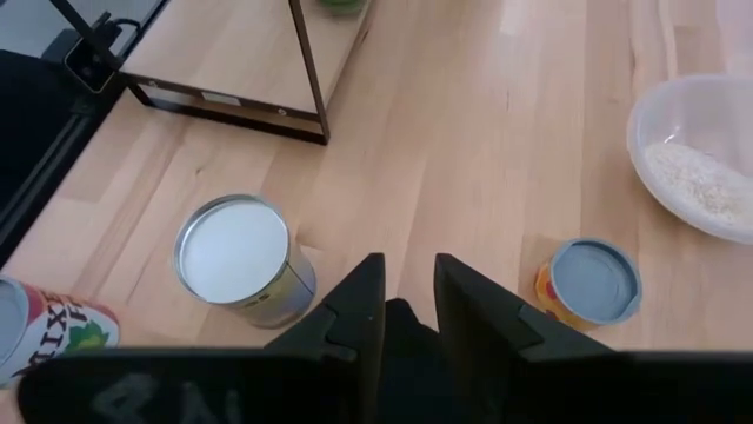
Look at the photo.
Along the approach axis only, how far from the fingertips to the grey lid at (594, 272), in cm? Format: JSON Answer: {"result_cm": 15.4}
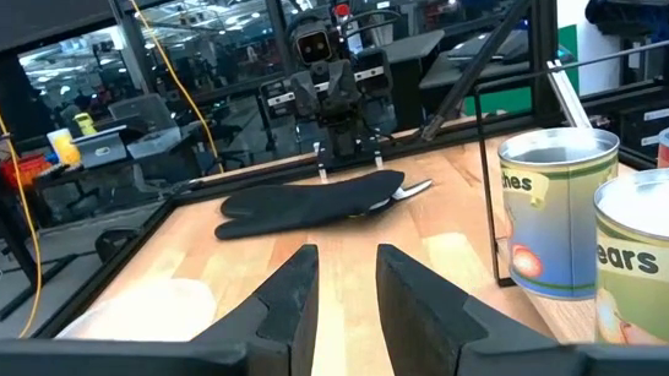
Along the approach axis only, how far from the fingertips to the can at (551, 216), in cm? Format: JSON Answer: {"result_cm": 13.2}
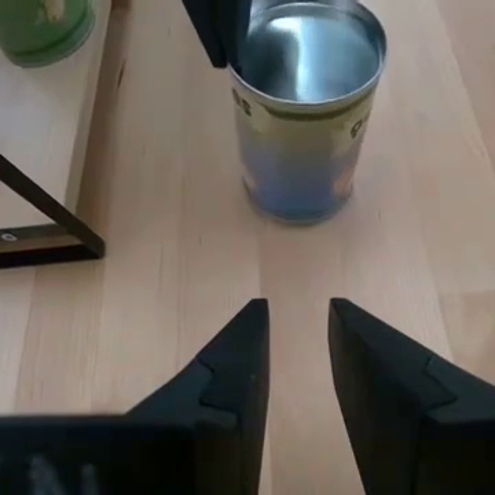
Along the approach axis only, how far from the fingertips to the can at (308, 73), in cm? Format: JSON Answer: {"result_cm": 9.9}
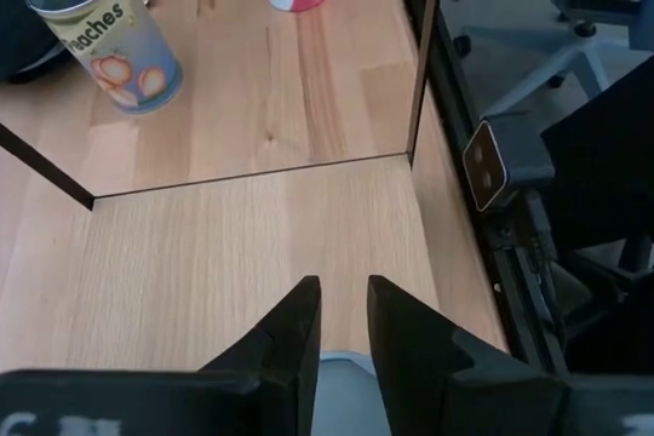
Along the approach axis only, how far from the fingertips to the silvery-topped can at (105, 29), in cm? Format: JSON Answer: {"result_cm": 19.6}
